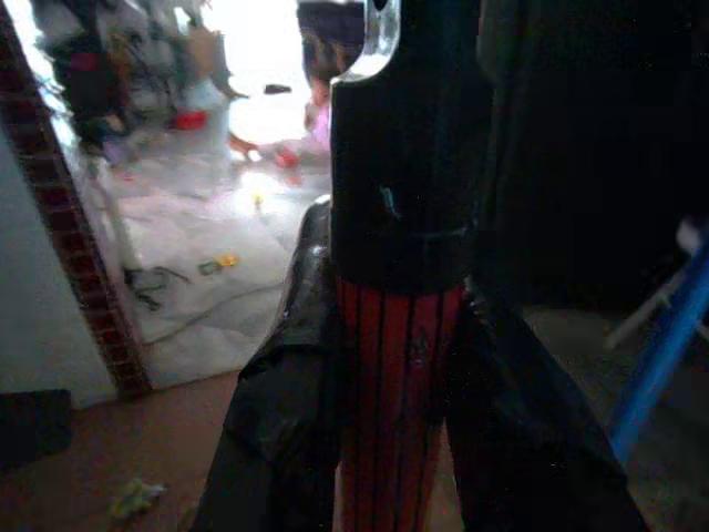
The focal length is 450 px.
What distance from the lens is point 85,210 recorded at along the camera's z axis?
89.3cm

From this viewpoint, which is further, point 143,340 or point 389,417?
point 143,340

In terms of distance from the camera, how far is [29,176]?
0.816 meters

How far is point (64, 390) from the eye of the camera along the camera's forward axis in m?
1.069

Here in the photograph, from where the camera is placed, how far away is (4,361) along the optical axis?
38.66 inches

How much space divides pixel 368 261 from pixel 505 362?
0.024m

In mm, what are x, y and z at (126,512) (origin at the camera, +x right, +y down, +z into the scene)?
(-451, 485, 872)

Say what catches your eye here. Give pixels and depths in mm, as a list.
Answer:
- red shaft [397, 421]: 77 mm

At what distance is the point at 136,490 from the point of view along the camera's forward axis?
2.945ft

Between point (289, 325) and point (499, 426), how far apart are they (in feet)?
0.109

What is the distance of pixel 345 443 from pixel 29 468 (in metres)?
1.214

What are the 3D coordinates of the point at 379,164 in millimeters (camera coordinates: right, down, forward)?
(3, -13, 60)

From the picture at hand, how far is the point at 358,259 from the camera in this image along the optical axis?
0.066 m

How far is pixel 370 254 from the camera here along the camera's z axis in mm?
64

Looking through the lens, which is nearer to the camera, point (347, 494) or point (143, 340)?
point (347, 494)

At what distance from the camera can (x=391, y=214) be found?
6.1 cm

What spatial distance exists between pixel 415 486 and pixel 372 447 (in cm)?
1.5

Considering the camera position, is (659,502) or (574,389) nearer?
(574,389)
